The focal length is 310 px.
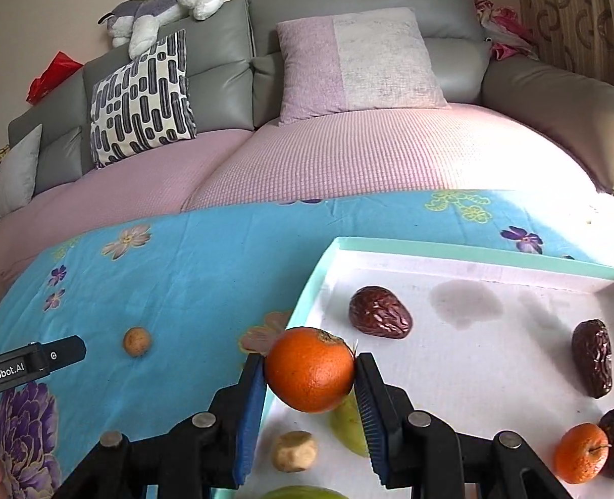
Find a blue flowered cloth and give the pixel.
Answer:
(208,284)

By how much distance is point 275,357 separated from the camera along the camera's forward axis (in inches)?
4.21

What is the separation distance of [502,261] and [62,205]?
95.9 centimetres

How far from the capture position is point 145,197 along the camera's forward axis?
0.54m

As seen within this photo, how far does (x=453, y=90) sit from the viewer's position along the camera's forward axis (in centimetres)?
75.0

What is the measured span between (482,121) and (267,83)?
62.8cm

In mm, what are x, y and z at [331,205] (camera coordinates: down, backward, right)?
(-52, -363, 29)

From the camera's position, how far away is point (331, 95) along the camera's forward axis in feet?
2.17

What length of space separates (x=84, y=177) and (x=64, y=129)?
0.50 meters

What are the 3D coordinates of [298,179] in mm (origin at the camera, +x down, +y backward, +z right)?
(-104, -451, -12)

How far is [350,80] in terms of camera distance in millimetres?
645

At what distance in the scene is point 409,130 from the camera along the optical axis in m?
0.51

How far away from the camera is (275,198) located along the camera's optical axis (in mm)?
446

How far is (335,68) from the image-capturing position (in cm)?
65.2

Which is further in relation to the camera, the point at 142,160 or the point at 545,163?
the point at 142,160

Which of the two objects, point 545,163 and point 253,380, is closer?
point 253,380

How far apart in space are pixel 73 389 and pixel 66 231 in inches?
19.36

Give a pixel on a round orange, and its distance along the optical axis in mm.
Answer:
(310,370), 100 mm

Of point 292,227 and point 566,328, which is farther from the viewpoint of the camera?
point 292,227
